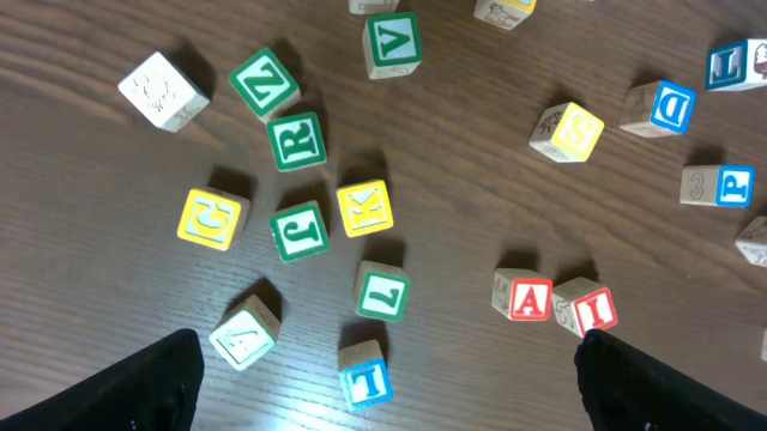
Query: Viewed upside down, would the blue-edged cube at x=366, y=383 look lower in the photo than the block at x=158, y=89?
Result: no
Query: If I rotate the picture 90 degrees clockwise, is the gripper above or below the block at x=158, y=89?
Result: below
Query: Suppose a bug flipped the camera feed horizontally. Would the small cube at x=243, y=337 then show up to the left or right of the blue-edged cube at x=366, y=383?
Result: right
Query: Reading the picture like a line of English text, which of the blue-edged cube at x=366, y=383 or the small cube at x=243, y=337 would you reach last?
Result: the blue-edged cube
